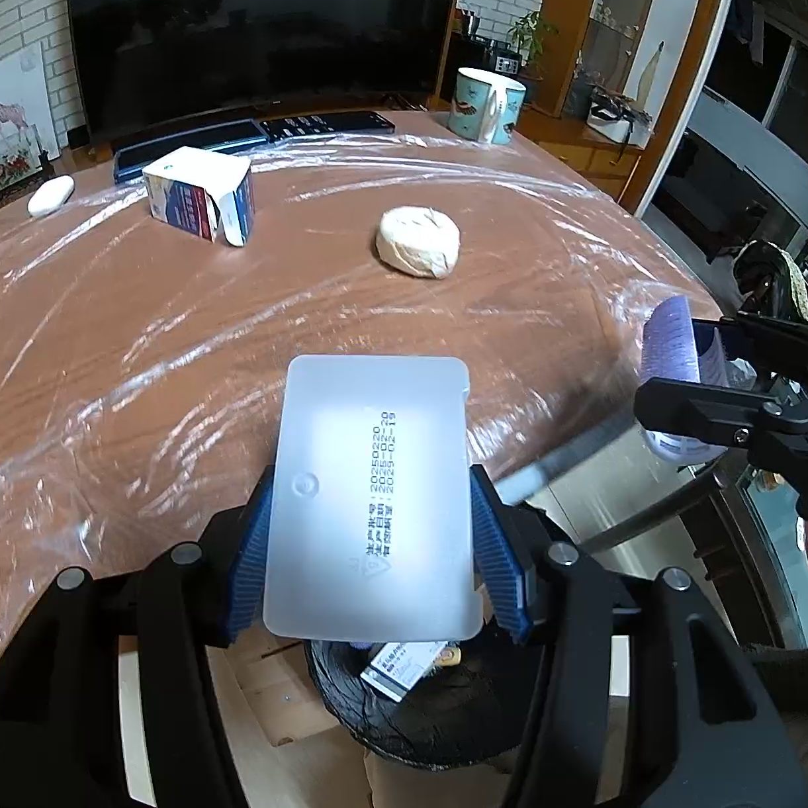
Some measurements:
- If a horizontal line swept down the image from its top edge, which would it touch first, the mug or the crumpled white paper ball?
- The mug
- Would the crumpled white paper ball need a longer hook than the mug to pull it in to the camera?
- No
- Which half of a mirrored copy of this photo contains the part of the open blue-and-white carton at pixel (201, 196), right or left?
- Right
